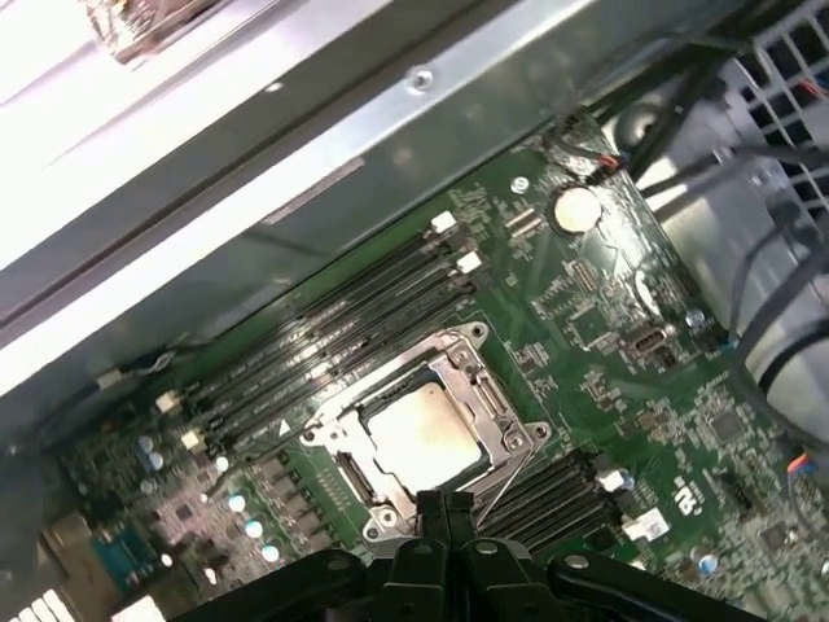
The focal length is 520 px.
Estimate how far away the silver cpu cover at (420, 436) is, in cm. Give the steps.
Actual size ≈ 8.4 cm
Endpoints: (347, 482), (499, 389)
Size in pixels = √((499 - 347)² + (482 - 389)²) = 178 px
Depth = focal length · actual size / size in pixels = 520 · 8.4 / 178 = 24.5 cm
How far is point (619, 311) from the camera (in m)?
0.24
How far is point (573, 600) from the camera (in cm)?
10.6
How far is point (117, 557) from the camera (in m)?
0.24
